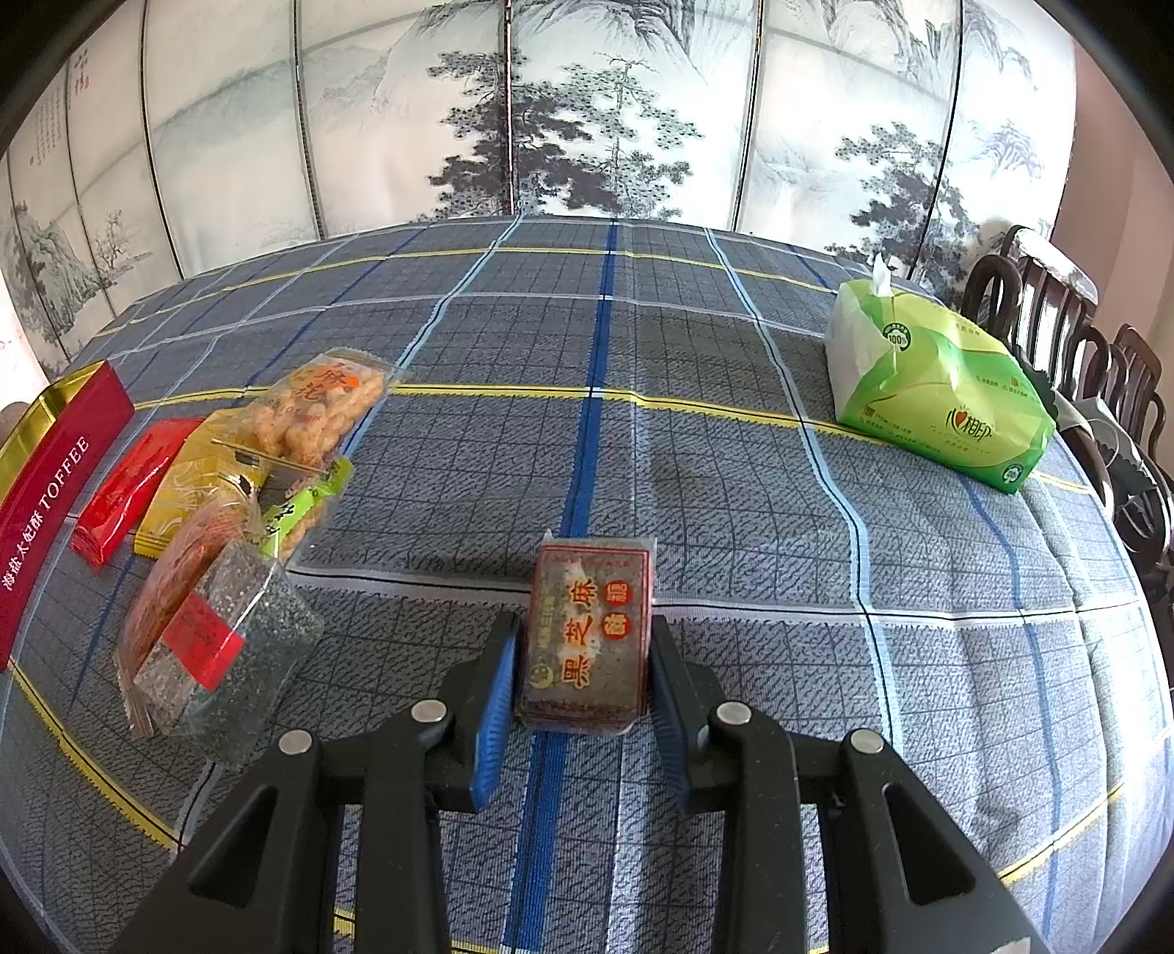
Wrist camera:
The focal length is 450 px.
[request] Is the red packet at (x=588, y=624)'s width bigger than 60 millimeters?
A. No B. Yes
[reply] A. No
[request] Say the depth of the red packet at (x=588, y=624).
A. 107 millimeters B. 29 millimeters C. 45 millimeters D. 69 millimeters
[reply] A. 107 millimeters
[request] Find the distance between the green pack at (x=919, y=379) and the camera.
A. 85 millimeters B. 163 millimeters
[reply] B. 163 millimeters
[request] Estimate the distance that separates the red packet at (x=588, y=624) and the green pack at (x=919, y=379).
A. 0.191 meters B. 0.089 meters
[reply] A. 0.191 meters
